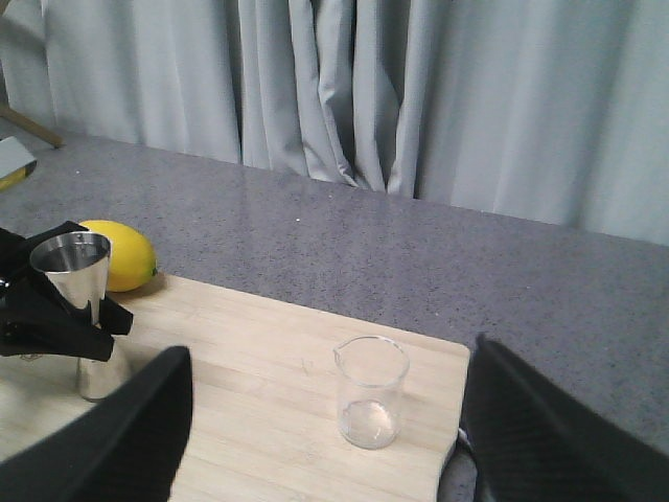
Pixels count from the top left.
Query: To hide the lemon, which half of the photo should you cover, the right or left?
Result: left
Query: Which half of a mirrored copy of this photo contains the lemon, left or right?
Result: right
